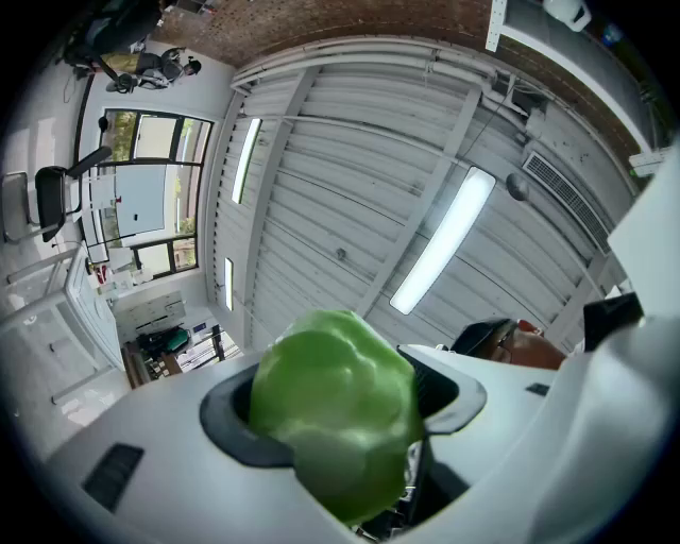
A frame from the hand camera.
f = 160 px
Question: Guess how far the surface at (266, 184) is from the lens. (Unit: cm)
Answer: 187.8 centimeters

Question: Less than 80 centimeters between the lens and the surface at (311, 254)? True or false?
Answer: false

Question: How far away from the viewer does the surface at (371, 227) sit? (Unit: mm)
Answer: 1569 millimeters

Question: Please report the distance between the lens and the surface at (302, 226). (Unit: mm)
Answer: 1952 millimeters

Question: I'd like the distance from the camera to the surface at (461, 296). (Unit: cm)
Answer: 133.2 centimeters

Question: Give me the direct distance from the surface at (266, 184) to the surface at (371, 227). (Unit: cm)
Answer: 153.3 centimeters

